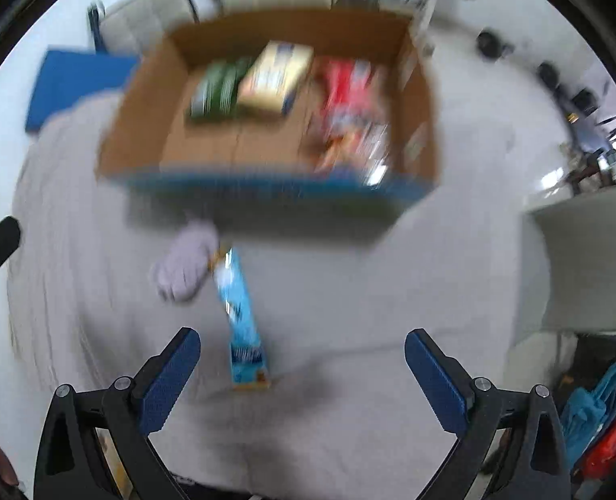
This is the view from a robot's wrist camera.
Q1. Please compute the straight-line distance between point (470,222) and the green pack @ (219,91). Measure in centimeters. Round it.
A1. 31 centimetres

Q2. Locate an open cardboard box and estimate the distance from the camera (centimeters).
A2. (143,131), 22 centimetres

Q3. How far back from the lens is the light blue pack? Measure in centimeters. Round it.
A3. 22 centimetres

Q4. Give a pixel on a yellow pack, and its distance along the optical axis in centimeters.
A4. (276,79), 22 centimetres

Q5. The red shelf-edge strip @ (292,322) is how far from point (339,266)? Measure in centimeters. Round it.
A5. red shelf-edge strip not found

